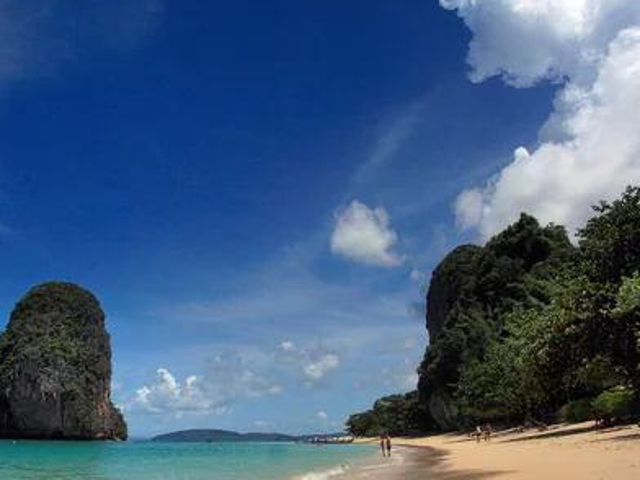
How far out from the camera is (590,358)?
22.2 meters

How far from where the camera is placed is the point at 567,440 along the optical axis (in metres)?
23.1

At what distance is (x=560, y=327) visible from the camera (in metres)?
21.7

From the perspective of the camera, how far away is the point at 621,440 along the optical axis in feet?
57.2

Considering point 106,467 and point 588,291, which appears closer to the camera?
point 588,291

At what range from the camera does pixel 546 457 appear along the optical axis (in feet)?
54.4

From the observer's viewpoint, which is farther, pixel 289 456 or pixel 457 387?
pixel 457 387

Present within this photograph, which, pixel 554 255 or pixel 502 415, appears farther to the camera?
pixel 554 255

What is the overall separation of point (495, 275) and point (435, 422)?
73.0ft

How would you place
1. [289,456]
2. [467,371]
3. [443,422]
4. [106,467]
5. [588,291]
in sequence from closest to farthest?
[588,291], [106,467], [289,456], [467,371], [443,422]

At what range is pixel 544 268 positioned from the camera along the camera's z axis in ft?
200

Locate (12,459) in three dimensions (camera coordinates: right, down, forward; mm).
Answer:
(-19593, 13991, 34818)

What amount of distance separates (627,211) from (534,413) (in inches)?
964

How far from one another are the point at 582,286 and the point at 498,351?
24730mm

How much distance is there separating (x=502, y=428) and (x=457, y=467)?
3477 centimetres

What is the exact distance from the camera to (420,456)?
106 feet

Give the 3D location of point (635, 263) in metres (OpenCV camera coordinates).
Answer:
(11.59, 0.88, 22.35)

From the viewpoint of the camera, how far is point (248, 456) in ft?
158

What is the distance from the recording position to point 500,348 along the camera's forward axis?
4493cm

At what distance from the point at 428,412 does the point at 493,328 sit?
847 inches

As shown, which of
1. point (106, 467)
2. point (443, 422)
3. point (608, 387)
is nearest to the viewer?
point (106, 467)

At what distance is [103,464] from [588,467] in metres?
26.9

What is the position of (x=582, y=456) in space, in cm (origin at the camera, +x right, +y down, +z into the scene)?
(645, 537, 1489)
